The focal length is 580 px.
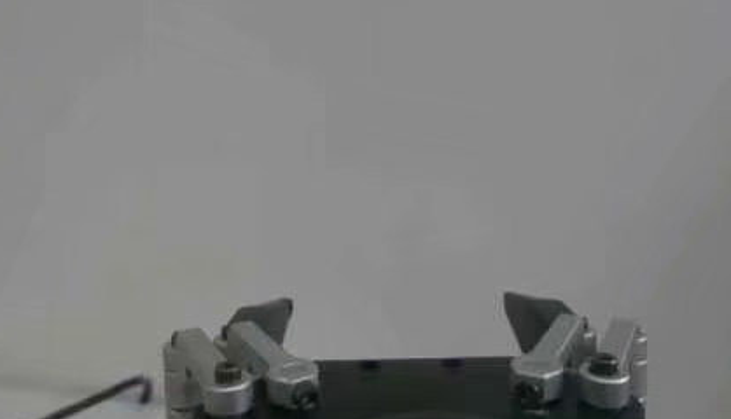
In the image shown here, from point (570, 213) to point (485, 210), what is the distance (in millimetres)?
69

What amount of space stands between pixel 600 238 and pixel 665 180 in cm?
6.8

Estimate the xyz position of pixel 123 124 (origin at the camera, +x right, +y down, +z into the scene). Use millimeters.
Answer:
(-192, -68, 461)

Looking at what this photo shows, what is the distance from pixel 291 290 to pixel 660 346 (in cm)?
31.2

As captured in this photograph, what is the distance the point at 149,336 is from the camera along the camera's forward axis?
0.499 m

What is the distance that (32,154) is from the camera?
1.543 ft

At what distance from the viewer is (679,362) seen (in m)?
0.479

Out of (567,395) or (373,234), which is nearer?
(567,395)

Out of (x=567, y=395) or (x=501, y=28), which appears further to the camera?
(x=501, y=28)

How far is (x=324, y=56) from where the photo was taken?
1.446 ft

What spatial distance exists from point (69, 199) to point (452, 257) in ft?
1.037

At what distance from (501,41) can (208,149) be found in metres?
0.244

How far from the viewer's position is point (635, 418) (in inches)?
5.52

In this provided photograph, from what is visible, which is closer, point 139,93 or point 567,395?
point 567,395

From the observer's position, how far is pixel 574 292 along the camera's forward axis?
0.472 metres

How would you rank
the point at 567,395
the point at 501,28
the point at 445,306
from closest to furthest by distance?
the point at 567,395 < the point at 501,28 < the point at 445,306

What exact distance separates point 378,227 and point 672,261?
9.50 inches

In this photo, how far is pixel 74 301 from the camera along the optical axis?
49.6 centimetres

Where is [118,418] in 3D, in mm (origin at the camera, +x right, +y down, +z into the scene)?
(-205, 173, 492)

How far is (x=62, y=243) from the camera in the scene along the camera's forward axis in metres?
0.486

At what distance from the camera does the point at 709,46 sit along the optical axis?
426mm

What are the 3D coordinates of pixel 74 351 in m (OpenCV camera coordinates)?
(-0.250, 0.122, 0.506)

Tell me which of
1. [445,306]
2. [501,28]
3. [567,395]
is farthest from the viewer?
[445,306]
